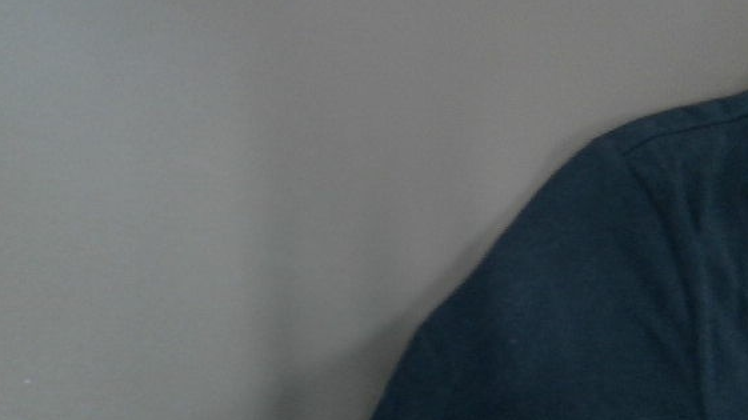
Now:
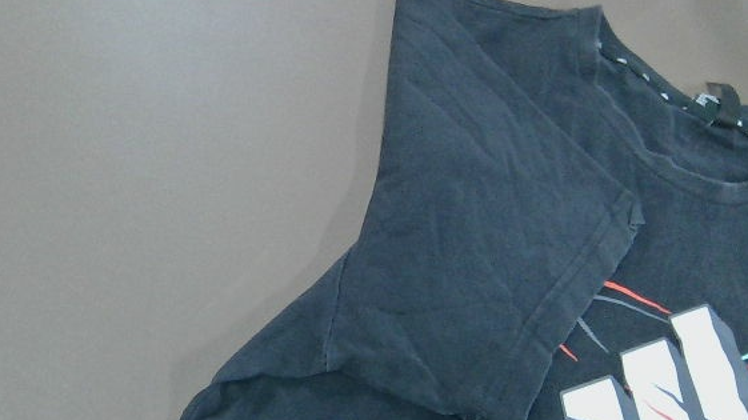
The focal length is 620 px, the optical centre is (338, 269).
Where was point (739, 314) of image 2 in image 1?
out of view
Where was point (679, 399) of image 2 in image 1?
out of view
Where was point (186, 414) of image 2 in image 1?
out of view
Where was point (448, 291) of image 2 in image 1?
out of view
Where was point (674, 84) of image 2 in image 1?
out of view
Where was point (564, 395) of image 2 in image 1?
out of view
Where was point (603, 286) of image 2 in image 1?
out of view
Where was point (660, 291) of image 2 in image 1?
out of view
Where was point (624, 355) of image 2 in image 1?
out of view
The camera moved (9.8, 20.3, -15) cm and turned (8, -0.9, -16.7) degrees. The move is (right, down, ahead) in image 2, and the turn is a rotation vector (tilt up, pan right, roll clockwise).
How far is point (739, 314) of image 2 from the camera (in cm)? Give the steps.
Same point in image 1: out of view, so can't triangulate
Depth: about 39.1 cm
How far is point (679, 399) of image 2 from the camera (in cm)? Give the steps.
Same point in image 1: out of view, so can't triangulate
Depth: about 34.8 cm
